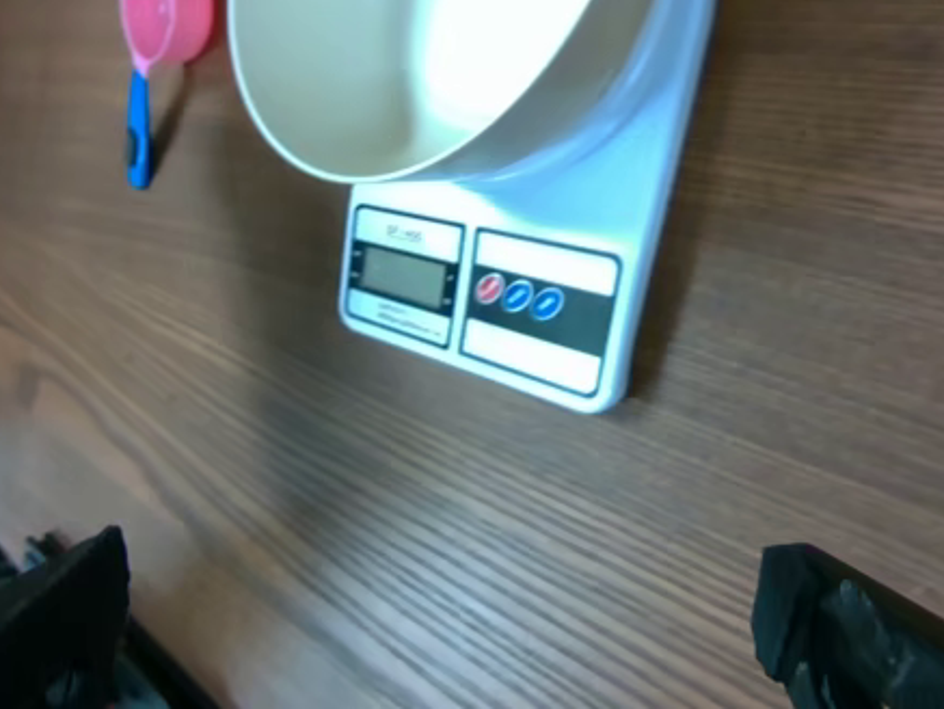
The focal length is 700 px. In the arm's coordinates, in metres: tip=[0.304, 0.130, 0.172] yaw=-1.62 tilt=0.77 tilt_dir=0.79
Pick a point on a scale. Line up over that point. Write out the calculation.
Scale: at (495, 273)
Where the gripper would land: (763, 442)
Offset right in the image ≈ -0.098 m
Offset up in the image ≈ 0.064 m
Image right, in the arm's axes = (cos(yaw), sin(yaw)) = (cos(-1.62), sin(-1.62)) = (-0.049, -0.999)
Image up, in the arm's axes = (-sin(yaw), cos(yaw)) = (0.999, -0.049)
Move = offset right × image right + offset up × image up = -0.098 × (-0.049, -0.999) + 0.064 × (0.999, -0.049) = (0.069, 0.095) m
Target = tip + move = (0.304, 0.130) + (0.069, 0.095) = (0.373, 0.225) m
Distance to move = √(0.069² + 0.095²) = 0.117 m
Lined up before the move (within 0.02 m)? 0.117 ≥ 0.02, so no
